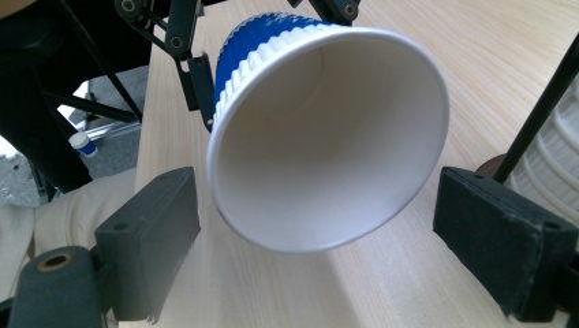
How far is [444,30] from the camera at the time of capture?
1.105 feet

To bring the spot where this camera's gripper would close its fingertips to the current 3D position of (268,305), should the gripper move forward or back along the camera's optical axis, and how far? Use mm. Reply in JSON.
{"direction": "forward", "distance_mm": 70}

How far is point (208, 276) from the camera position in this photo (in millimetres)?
200

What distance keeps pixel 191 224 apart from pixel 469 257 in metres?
0.079

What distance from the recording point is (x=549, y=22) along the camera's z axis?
316 millimetres

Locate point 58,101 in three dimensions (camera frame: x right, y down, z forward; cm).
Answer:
(-86.6, -23.1, 110.3)

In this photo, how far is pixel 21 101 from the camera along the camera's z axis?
33.3 cm

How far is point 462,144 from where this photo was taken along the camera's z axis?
0.236m

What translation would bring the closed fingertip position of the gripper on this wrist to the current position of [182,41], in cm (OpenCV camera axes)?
(-5.6, -6.0, 1.7)

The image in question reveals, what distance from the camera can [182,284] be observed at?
0.199 m

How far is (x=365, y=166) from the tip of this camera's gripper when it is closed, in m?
0.024

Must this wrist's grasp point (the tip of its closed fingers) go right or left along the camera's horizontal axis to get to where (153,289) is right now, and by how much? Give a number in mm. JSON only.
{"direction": "left", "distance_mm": 40}

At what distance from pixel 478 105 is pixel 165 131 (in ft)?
0.963

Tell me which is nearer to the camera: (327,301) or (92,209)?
(327,301)

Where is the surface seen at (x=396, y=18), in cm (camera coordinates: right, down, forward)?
(13.5, -18.1, 36.9)

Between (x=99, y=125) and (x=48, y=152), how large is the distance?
3.517 feet

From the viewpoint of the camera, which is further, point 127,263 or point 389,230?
point 389,230

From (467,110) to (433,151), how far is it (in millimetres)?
206

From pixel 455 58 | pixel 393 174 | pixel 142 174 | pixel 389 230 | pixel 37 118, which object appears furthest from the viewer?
pixel 37 118

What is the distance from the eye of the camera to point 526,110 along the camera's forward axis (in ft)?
0.811

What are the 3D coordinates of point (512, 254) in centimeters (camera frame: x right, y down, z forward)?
(5.1, 2.1, 6.7)

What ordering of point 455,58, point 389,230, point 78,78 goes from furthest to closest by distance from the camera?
point 78,78
point 455,58
point 389,230

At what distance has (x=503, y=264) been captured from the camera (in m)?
0.069

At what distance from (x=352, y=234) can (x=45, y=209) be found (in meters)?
0.365

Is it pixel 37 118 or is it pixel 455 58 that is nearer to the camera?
pixel 455 58

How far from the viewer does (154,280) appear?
0.068m

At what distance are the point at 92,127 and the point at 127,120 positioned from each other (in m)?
0.167
